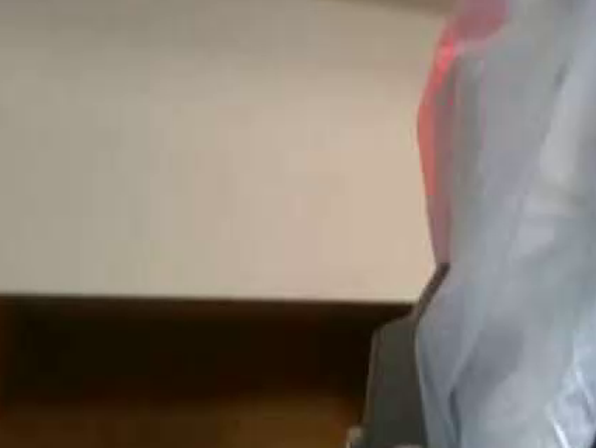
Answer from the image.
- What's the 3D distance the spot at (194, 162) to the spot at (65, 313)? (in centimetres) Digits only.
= 41.3
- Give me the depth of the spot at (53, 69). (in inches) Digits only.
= 13.0
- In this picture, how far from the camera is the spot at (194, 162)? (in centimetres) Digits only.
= 35.6
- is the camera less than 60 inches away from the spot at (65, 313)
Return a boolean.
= True
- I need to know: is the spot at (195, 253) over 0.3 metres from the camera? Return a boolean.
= True
